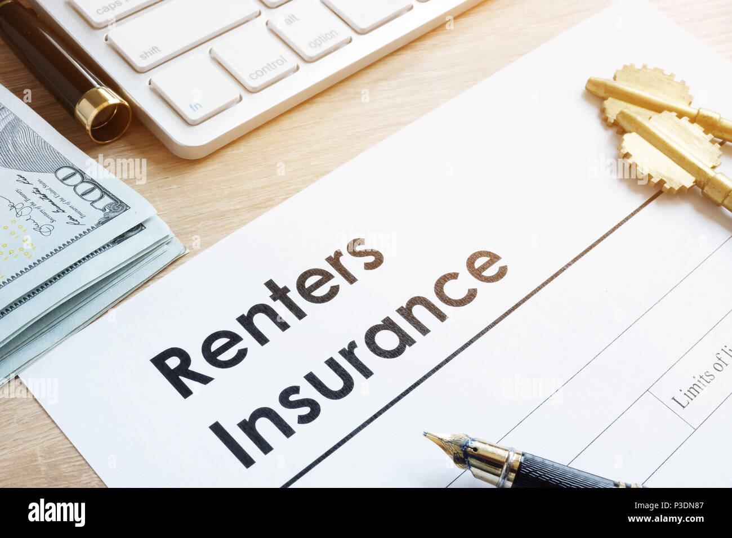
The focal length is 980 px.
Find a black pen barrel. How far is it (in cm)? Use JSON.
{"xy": [556, 476], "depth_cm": 19.5}
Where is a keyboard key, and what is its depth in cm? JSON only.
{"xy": [195, 88], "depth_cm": 23.4}
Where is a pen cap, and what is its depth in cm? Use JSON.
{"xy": [102, 114], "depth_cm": 23.4}
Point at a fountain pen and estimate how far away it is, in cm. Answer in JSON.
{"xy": [513, 465], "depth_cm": 19.4}
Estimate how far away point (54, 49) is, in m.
0.235
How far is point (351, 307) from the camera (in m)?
0.220
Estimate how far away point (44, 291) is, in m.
0.211
